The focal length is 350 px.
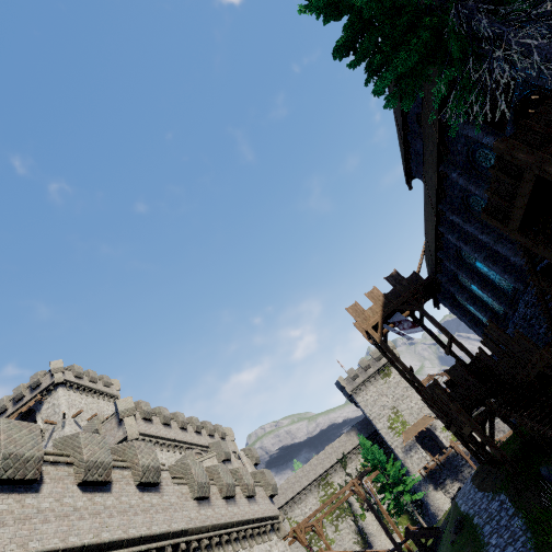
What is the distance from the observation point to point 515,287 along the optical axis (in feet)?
61.6

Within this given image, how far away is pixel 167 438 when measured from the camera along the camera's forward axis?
34385 mm

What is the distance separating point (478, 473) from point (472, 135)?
788 inches

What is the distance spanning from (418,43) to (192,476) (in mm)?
20285

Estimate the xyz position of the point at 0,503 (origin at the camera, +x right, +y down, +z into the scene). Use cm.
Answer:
(-756, 628, 991)

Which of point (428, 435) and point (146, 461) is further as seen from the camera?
point (428, 435)

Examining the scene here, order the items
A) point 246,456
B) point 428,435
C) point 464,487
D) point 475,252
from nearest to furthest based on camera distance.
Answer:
point 475,252, point 464,487, point 246,456, point 428,435

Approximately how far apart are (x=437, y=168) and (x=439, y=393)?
11.9m

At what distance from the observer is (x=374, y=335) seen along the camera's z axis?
83.9 feet

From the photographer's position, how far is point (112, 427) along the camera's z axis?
104 feet

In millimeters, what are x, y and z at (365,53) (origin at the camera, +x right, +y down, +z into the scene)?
(2612, -6440, 10110)

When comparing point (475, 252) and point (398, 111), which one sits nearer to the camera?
point (475, 252)

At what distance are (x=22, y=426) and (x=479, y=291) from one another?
24957 millimetres

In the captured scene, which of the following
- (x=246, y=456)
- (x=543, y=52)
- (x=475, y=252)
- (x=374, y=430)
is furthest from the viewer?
(x=374, y=430)

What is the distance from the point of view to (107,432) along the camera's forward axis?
103ft

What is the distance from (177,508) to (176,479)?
177 cm

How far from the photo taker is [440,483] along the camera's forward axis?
46952 mm

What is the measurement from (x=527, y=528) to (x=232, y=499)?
591 inches

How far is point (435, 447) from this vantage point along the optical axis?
55646mm

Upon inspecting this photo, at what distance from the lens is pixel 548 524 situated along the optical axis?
38.4 feet

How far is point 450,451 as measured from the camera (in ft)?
158

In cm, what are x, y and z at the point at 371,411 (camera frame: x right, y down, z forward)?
(1525, 2137, 5446)

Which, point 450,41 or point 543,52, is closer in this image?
point 543,52
